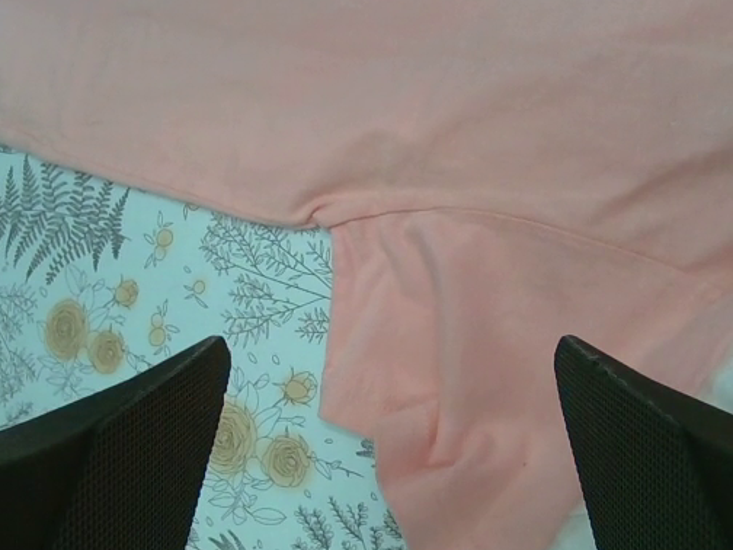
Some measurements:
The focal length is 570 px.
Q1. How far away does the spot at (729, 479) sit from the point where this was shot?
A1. 0.069 meters or so.

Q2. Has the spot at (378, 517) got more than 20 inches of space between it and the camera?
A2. No.

